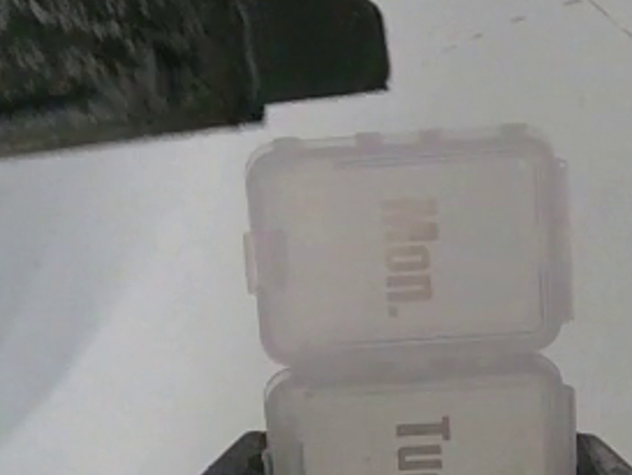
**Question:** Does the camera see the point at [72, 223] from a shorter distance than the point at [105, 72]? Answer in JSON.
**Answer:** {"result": false}

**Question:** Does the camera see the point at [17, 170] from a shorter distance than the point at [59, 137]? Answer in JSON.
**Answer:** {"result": false}

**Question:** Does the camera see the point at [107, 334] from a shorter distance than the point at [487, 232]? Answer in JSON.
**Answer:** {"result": false}

